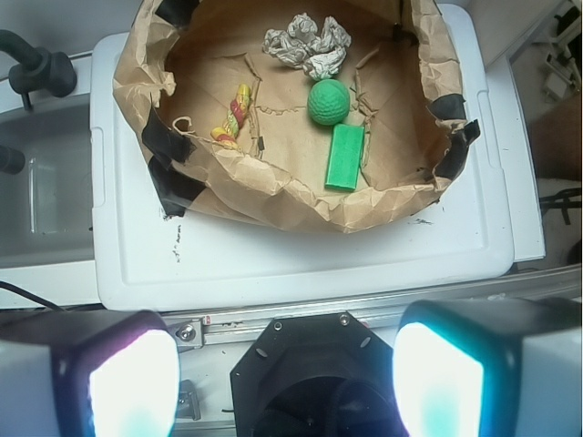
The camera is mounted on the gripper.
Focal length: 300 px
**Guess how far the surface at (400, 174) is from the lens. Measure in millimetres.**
It's about 295 mm away.

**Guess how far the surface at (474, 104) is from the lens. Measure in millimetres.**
It's about 290 mm away.

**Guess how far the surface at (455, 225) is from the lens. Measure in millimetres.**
It's about 286 mm away.

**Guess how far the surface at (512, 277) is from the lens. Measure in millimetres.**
It's about 284 mm away.

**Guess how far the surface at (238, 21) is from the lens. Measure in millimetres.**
It's about 294 mm away.

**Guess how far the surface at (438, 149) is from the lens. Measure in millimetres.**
It's about 268 mm away.

